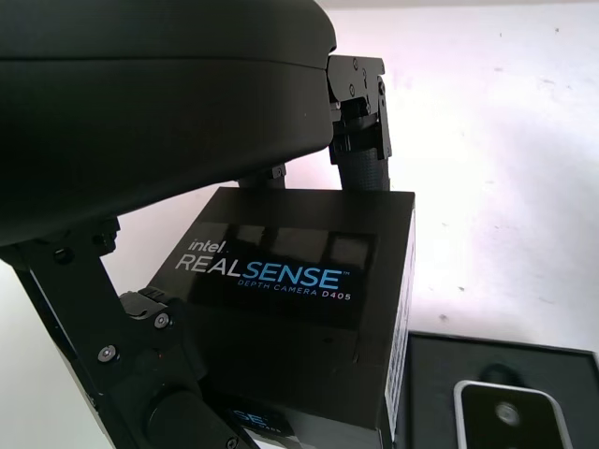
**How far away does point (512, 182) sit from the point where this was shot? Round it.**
Somewhere near 28 cm.

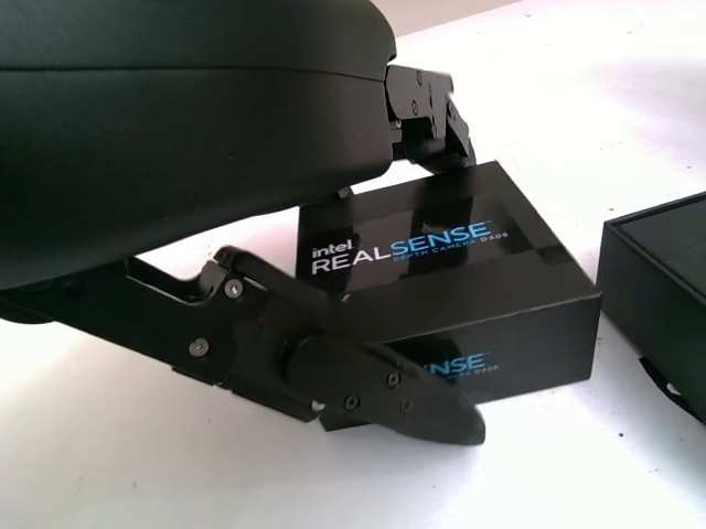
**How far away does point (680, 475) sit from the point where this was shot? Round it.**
Somewhere near 11 cm.

